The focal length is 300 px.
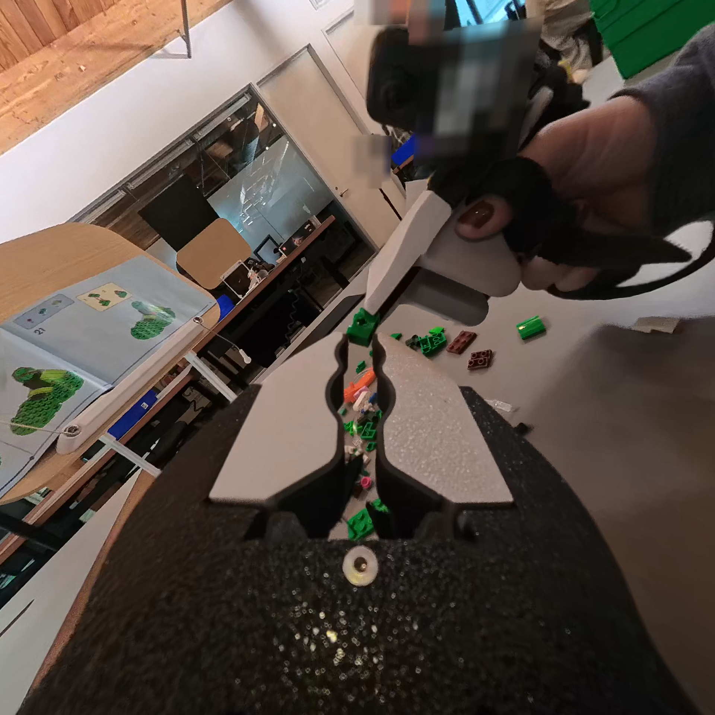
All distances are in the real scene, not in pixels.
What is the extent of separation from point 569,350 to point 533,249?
0.272 feet

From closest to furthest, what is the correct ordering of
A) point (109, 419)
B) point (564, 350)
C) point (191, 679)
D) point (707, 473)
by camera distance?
point (191, 679)
point (707, 473)
point (564, 350)
point (109, 419)

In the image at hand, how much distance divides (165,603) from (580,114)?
215 millimetres

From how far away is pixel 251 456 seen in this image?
2.83 inches

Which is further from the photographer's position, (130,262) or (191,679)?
(130,262)

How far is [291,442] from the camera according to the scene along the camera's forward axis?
2.98 inches

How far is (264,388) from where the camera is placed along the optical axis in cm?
9.4

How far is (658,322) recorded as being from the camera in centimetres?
15.7

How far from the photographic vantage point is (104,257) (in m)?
0.417

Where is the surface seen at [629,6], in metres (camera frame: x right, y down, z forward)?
(0.362, -0.469, 0.400)

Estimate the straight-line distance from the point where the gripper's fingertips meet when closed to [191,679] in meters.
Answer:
0.119

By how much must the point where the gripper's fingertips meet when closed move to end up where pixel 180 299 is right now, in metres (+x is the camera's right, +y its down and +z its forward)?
(-0.263, -0.076, 0.301)

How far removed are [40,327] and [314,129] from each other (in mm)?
4583

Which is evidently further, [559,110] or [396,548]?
[559,110]

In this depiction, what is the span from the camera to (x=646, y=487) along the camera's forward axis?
0.119 m

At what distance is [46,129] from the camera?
9.135 ft

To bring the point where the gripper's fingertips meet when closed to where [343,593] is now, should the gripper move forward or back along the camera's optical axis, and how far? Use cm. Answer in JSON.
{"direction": "back", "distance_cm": 9.7}

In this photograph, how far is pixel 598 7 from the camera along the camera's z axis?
41.7 cm

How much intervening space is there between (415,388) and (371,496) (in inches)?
5.73

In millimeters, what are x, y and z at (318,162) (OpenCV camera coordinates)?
(-516, -2556, 3941)

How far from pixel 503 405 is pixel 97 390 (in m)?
0.385

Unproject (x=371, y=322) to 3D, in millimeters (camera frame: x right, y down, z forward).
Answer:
(6, -16, 138)

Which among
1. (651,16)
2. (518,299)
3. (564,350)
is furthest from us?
(651,16)

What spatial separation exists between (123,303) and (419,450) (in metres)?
0.461

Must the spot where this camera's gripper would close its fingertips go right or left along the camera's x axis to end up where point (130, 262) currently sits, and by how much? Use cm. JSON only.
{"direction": "left", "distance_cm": 32.9}

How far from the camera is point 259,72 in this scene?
11.416ft

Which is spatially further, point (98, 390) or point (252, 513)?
point (98, 390)
